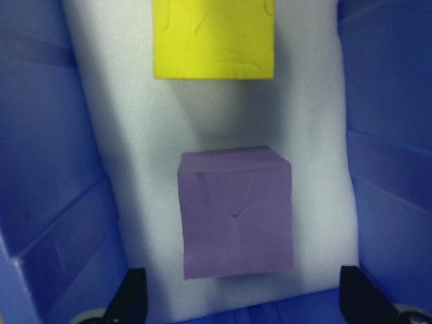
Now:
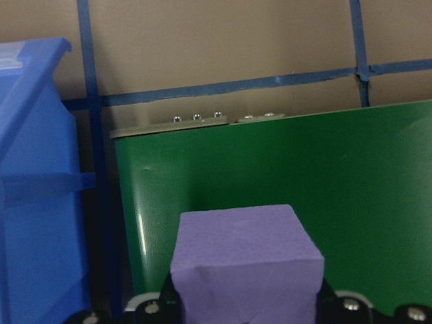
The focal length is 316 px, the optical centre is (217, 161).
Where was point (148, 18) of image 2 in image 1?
out of view
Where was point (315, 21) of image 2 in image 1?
out of view
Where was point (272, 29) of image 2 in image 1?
out of view
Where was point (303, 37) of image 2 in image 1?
out of view
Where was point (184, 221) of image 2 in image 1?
moved
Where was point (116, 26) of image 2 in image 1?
out of view
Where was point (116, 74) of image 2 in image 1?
out of view
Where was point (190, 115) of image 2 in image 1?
out of view
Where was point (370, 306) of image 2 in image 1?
on the gripper
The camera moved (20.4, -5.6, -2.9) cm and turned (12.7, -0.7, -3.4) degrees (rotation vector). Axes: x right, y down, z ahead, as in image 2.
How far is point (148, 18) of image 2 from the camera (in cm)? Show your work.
Same point in image 1: out of view, so can't triangulate
Depth by eye: about 28.3 cm
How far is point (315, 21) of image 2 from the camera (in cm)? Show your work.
Same point in image 1: out of view, so can't triangulate
Depth by eye: about 28.6 cm
